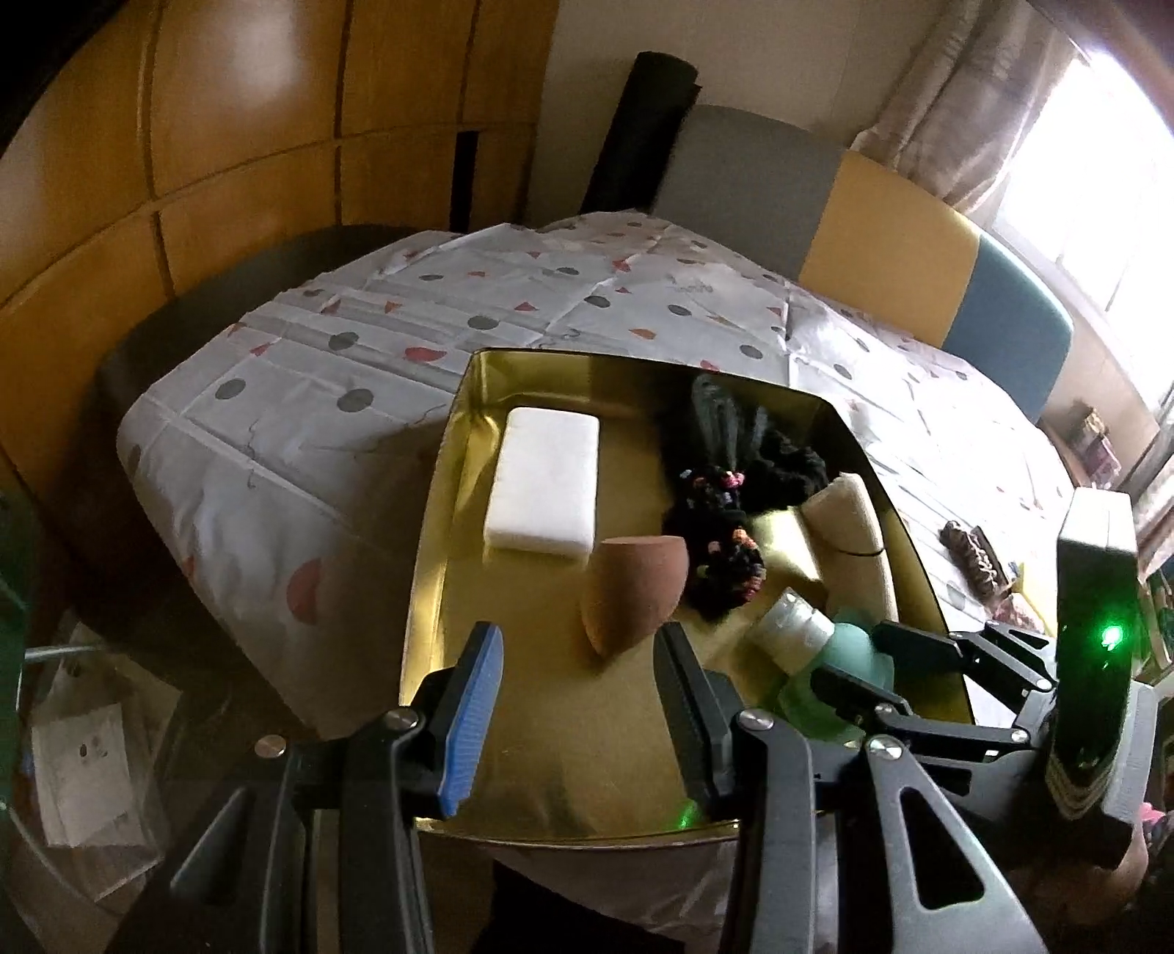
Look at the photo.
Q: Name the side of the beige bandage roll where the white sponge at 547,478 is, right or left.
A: left
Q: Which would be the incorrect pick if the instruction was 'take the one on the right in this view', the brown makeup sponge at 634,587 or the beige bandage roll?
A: the brown makeup sponge
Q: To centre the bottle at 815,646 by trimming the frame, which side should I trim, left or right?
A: left
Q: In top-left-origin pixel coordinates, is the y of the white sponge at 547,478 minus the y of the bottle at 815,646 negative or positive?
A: negative
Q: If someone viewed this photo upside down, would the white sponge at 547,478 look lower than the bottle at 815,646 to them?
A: yes
